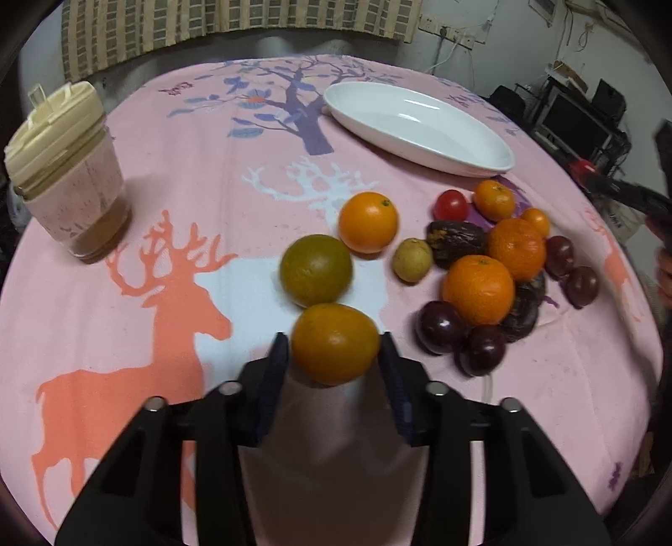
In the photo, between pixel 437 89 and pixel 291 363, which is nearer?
pixel 291 363

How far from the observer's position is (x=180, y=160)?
19.5 centimetres

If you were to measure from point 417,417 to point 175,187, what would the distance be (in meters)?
0.22

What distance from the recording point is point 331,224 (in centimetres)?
17.5

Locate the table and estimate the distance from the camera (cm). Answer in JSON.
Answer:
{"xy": [125, 235], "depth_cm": 14.6}

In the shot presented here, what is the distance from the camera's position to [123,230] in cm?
14.7

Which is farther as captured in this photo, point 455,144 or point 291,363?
point 455,144

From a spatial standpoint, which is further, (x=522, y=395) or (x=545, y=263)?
(x=545, y=263)

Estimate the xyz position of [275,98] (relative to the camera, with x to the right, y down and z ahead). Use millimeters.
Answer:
(-81, -253, 296)

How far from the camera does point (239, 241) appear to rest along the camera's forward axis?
0.15 meters

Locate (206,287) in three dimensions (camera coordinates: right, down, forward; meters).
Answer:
(-0.071, 0.006, 0.134)

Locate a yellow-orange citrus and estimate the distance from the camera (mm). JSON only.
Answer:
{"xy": [336, 343], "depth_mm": 97}

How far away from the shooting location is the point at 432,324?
0.12 m

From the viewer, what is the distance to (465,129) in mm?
316

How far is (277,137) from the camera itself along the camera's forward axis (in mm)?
233

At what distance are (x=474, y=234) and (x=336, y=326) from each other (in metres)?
0.11

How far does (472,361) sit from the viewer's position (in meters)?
0.11

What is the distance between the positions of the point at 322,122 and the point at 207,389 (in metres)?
0.28

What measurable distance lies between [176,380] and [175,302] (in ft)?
0.15
